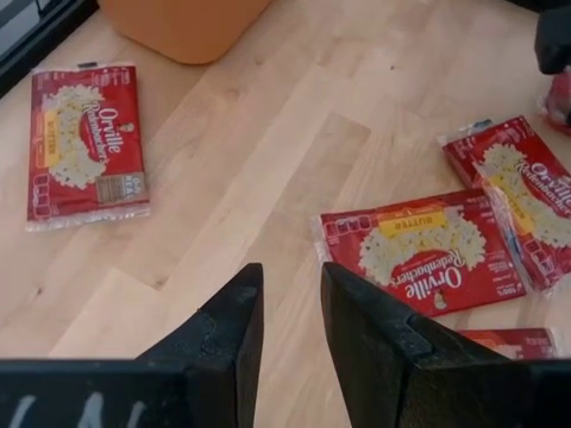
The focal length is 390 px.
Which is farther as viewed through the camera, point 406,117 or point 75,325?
point 406,117

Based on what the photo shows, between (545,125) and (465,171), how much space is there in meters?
0.13

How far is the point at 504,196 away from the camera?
0.38m

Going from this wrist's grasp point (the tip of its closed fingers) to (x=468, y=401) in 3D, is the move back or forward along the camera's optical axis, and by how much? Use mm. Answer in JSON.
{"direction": "back", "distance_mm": 64}

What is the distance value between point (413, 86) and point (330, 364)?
0.31 m

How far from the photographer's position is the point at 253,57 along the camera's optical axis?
43.0cm

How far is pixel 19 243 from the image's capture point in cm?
31.5

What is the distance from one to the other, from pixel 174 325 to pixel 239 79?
0.26 meters

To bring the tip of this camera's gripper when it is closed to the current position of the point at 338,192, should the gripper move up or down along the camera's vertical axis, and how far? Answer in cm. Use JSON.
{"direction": "up", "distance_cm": 4.1}

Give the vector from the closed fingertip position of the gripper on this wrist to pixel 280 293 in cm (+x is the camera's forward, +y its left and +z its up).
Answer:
(21.7, 0.8, -4.7)

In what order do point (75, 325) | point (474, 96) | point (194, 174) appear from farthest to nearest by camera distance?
1. point (474, 96)
2. point (194, 174)
3. point (75, 325)

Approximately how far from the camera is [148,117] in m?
0.38

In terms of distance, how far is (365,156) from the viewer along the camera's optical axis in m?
0.39

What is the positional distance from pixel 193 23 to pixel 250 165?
0.14 metres

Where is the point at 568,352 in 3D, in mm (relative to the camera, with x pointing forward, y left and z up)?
(336, -237, -117)

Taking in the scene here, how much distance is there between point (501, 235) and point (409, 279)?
0.329ft

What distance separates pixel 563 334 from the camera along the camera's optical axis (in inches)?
13.47

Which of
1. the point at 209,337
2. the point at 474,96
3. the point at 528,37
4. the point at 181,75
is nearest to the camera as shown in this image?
the point at 209,337

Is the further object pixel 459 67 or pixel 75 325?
pixel 459 67

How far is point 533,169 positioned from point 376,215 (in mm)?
178

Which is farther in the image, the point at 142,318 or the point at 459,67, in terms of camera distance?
the point at 459,67

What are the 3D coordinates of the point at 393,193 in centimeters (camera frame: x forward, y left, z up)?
(38.0, -10.3, 2.0)

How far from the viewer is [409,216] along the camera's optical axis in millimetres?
352

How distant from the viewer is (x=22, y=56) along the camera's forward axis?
372mm

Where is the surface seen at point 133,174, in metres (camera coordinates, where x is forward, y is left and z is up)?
(0.341, 0.138, 0.036)

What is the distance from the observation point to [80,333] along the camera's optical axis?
11.55 inches

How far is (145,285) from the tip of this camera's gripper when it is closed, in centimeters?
24.1
